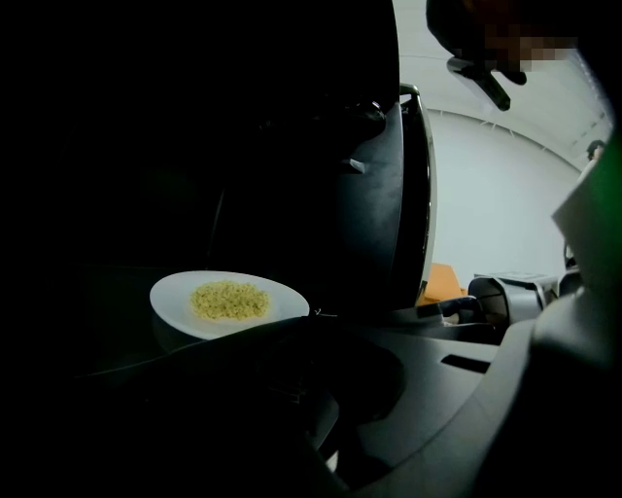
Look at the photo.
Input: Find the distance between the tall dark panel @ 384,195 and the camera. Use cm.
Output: The tall dark panel @ 384,195 sits about 15.8 centimeters away.
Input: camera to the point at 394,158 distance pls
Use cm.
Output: Depth: 15.6 centimeters.
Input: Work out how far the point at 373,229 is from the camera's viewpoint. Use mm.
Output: I'd estimate 159 millimeters.
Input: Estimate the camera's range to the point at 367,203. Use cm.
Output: It's roughly 16.4 centimeters from the lens.
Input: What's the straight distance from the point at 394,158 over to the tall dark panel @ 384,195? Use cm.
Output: Close to 5.5 centimeters.
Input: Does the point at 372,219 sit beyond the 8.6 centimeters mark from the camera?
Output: yes
